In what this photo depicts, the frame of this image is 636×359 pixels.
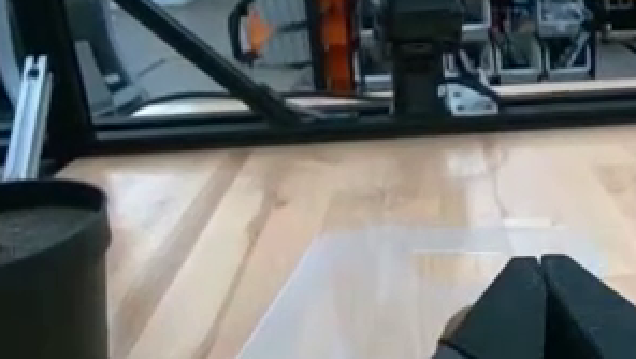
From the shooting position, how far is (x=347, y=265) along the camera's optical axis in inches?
19.60

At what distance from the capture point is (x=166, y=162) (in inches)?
29.30

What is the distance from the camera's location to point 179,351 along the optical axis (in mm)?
431

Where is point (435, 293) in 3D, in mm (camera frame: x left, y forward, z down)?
(-76, 444, 73)

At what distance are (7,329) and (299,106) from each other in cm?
46.7

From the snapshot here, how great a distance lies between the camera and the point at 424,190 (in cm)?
60.1

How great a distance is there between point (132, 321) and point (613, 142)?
0.46 m

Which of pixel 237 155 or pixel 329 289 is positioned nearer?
pixel 329 289

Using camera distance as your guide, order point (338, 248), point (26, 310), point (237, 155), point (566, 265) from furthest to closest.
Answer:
point (237, 155) → point (338, 248) → point (26, 310) → point (566, 265)

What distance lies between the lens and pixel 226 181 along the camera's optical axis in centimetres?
68.0

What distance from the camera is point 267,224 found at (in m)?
0.58

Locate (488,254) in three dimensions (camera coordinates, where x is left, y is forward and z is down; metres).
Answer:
(-0.121, 0.481, 0.054)

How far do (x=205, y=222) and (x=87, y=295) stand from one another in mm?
220

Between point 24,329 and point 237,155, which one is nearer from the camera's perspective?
point 24,329

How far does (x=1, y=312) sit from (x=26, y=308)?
10mm

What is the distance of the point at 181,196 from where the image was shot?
0.65 m

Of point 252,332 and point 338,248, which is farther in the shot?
point 338,248

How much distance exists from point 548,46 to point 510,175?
6.066 ft

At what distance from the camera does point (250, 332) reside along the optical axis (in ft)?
1.44

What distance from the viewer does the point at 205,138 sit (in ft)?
2.52

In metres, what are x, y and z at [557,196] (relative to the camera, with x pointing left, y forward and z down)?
(-0.198, 0.550, 0.015)

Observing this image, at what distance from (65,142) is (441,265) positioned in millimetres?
460

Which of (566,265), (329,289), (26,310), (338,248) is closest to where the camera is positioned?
(566,265)
